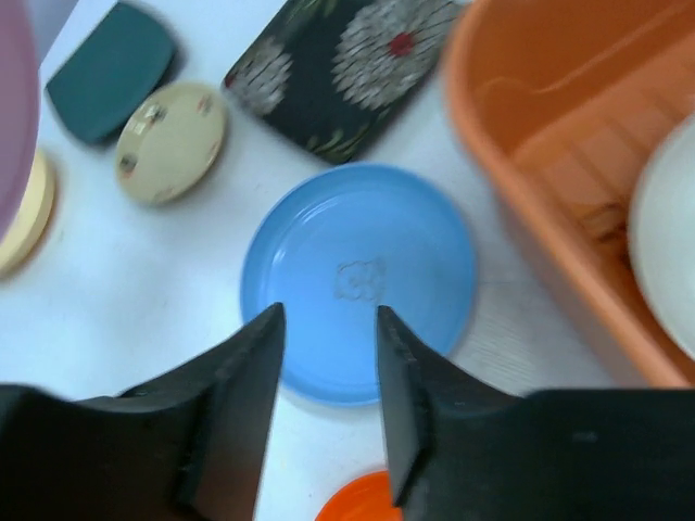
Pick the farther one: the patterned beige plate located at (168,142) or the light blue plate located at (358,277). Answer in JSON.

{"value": "patterned beige plate"}

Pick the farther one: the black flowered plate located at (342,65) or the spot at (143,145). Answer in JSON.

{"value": "spot at (143,145)"}

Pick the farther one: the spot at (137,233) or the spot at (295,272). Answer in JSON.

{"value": "spot at (137,233)"}

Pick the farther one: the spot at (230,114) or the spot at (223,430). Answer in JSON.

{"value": "spot at (230,114)"}

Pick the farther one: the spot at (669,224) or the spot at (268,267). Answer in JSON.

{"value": "spot at (268,267)"}

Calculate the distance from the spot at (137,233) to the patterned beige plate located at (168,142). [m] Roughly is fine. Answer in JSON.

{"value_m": 0.11}

